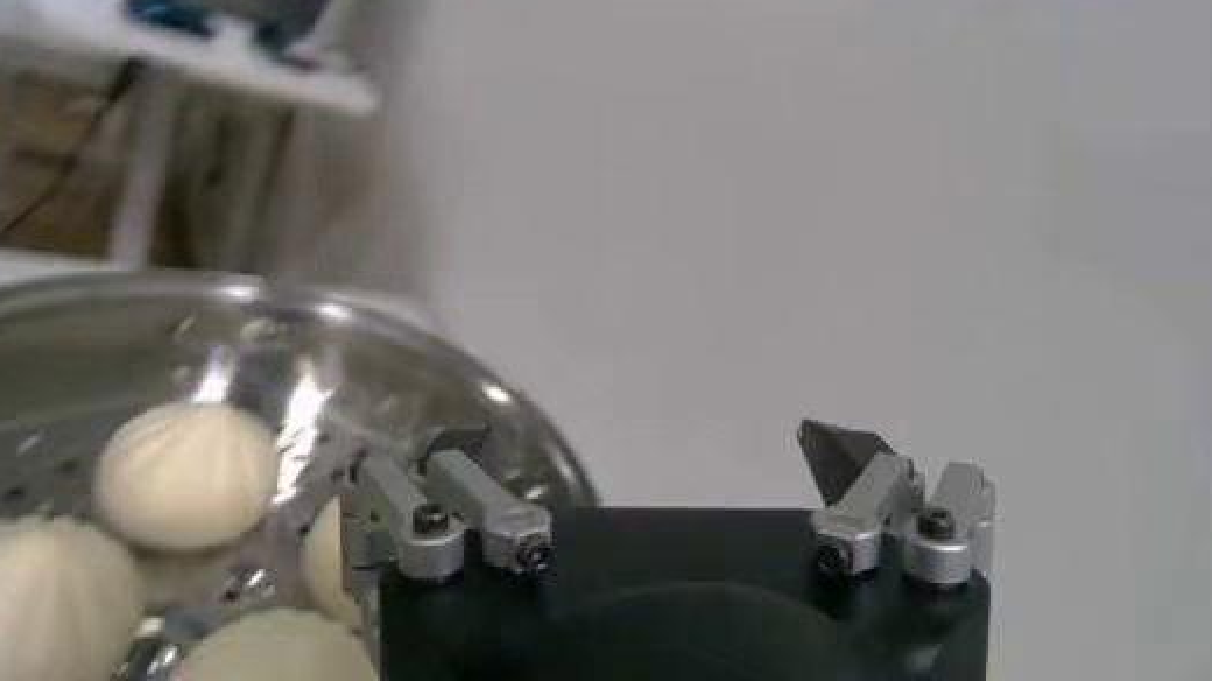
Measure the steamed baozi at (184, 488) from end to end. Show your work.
Real size ≈ 6.6 cm
Edges: (180, 554), (191, 403)
Apparent size = √((191 − 180)² + (554 − 403)²) = 151 px
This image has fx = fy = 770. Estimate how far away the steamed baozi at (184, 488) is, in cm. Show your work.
Depth = focal length × real size ÷ apparent size = 770 × 6.6 ÷ 151 = 33.7 cm
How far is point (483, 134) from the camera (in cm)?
93.4
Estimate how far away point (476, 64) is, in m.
0.98
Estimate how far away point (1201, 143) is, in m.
0.36
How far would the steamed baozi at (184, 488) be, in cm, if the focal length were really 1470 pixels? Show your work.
Depth = focal length × real size ÷ apparent size = 1470 × 6.6 ÷ 151 = 64.3 cm
